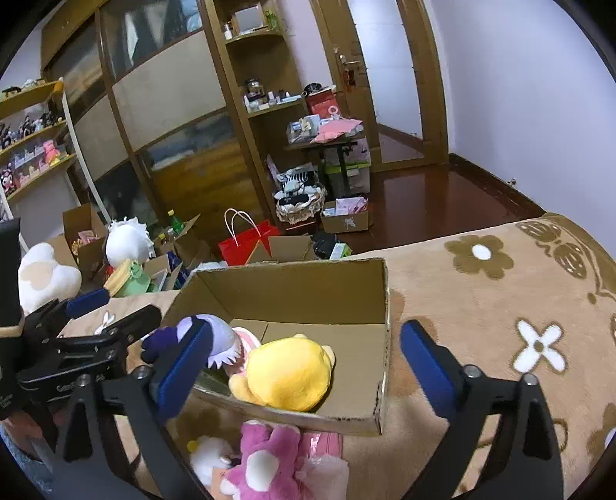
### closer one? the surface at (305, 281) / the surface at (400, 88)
The surface at (305, 281).

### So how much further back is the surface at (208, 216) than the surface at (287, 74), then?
330 millimetres.

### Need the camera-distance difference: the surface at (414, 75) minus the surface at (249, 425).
1139 millimetres.

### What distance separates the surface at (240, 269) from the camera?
268 millimetres.

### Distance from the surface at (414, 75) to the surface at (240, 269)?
2000 millimetres.

